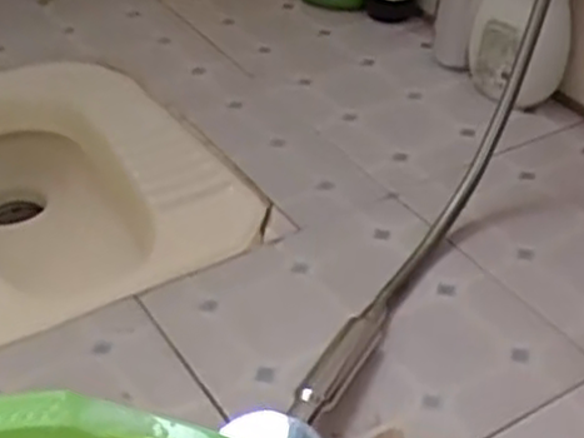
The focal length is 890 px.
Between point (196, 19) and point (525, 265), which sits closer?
point (525, 265)

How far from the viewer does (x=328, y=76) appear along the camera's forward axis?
3.716 ft

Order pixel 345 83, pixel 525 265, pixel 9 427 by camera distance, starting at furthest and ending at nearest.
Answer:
pixel 345 83 > pixel 525 265 > pixel 9 427

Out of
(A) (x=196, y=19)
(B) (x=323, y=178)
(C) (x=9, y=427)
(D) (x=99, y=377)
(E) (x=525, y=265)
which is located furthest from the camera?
(A) (x=196, y=19)

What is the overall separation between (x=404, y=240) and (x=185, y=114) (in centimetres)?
33.5

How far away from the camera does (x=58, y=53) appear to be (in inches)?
47.27

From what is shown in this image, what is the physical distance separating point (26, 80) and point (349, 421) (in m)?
0.624

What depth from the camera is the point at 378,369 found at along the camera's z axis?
0.749m

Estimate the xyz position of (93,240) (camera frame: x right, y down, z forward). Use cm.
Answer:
(-22.3, 2.5, 100.0)

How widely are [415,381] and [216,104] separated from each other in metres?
0.483

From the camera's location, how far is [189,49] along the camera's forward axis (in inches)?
46.51

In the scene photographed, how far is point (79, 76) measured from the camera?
1097mm

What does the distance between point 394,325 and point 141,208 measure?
318 millimetres

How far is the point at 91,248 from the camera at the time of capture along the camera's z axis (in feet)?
3.268

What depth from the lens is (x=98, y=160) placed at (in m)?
1.080

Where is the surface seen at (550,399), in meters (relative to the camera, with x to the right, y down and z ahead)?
(0.214, 0.150, 0.729)

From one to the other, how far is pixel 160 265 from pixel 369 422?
30.3 cm

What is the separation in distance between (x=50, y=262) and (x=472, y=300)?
508 mm

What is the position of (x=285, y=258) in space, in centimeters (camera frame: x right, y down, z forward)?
(-0.6, 3.8, 86.5)

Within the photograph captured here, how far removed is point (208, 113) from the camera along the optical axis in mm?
1065

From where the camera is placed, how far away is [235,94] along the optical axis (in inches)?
43.42

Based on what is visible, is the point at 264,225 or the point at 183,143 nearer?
the point at 264,225

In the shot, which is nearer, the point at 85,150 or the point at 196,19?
the point at 85,150
